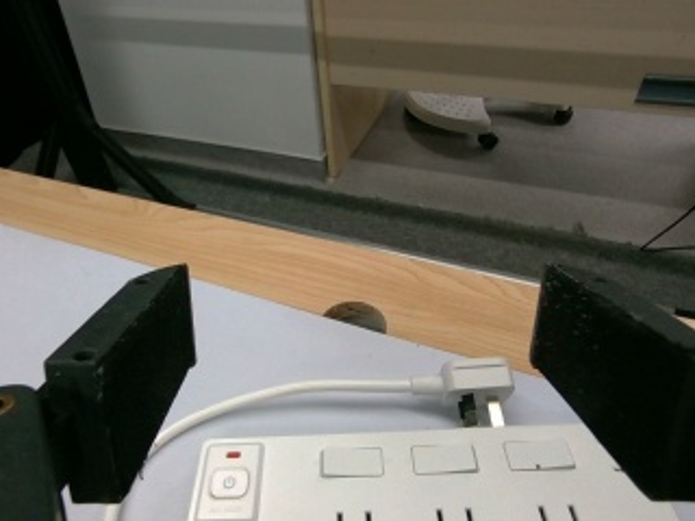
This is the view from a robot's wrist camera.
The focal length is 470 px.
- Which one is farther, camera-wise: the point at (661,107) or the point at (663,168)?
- the point at (663,168)
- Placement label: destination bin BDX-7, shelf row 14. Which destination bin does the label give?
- The label gives destination bin BDX-7.
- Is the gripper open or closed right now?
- Open
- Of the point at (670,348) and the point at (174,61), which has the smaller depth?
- the point at (670,348)
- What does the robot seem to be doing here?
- It seems to be handling a white plug at a power strip.
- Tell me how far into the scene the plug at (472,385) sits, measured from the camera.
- approx. 248mm
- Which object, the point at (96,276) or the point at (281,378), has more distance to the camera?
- the point at (96,276)
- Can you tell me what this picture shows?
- Two black gripper fingers frame a white power strip and a plug with a white cable on a table with a wood-look edge, with office furniture and a grey floor behind.
